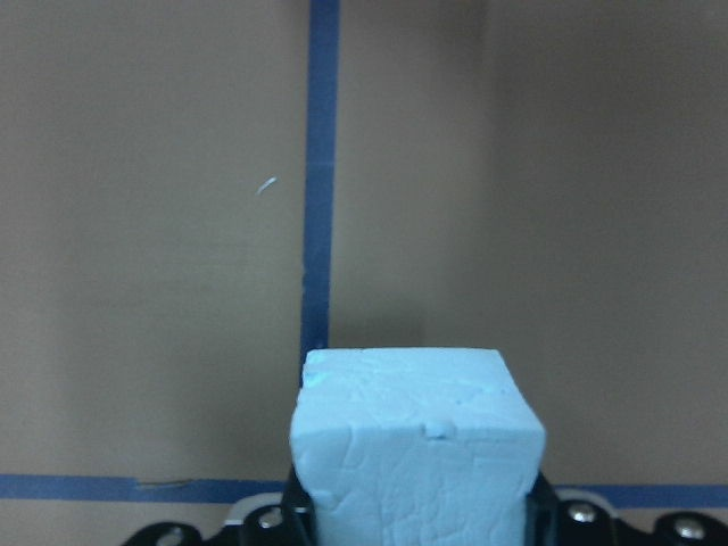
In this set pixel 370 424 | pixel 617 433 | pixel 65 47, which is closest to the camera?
pixel 370 424

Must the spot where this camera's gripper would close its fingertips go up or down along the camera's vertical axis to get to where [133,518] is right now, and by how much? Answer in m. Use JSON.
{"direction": "down", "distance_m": 0.036}

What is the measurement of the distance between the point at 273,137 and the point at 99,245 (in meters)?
0.073

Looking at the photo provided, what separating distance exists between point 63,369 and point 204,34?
129 mm

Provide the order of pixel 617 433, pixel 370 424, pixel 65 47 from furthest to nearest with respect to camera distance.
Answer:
pixel 617 433 > pixel 65 47 > pixel 370 424

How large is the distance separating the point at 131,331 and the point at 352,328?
8.0 cm

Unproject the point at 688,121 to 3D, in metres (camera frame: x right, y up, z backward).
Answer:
(0.112, 0.054, -0.184)

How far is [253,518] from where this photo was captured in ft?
0.359

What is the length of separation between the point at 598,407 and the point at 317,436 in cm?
12.9

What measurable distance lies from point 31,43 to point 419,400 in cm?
17.1

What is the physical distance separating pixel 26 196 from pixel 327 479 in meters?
0.146

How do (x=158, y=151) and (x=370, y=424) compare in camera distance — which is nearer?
(x=370, y=424)

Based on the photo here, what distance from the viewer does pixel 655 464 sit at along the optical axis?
20.5 cm

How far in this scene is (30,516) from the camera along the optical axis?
202 mm

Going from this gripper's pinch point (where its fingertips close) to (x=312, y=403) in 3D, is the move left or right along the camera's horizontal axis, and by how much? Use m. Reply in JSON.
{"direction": "left", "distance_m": 0.026}

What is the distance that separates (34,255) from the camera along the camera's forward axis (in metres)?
0.186

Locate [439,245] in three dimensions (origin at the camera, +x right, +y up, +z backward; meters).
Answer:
(0.026, 0.011, -0.189)

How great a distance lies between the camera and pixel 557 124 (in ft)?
0.600

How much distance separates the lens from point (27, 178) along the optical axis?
0.182 m

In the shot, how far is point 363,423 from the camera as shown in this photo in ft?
0.395

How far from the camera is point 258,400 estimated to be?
196mm

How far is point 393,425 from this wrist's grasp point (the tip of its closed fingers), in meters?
0.047

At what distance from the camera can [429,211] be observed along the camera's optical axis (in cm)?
18.7

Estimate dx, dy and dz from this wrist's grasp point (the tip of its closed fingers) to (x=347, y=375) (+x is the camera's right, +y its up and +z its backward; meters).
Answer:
(-0.018, 0.030, 0.019)

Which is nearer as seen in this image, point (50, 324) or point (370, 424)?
point (370, 424)

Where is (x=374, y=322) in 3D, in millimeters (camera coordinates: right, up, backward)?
(3, -17, -193)
